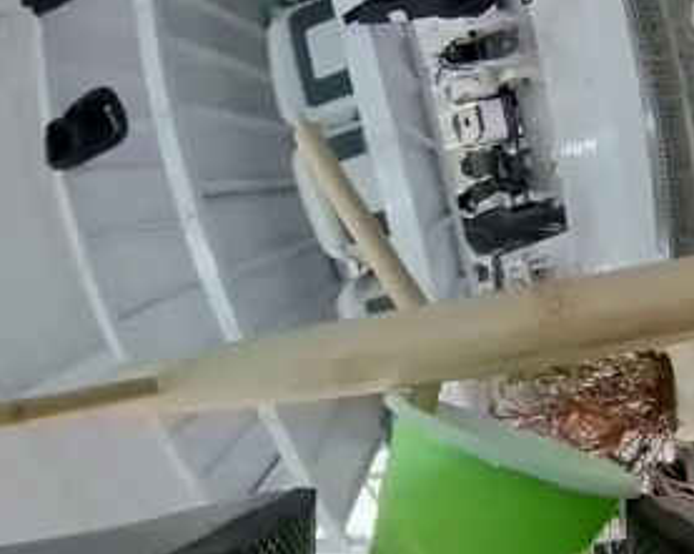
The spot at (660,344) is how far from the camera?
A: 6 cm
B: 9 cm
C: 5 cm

A

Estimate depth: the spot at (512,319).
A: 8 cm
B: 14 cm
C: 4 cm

A

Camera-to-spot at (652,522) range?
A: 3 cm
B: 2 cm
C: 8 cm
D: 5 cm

D

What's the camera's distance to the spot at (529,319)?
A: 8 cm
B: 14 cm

A

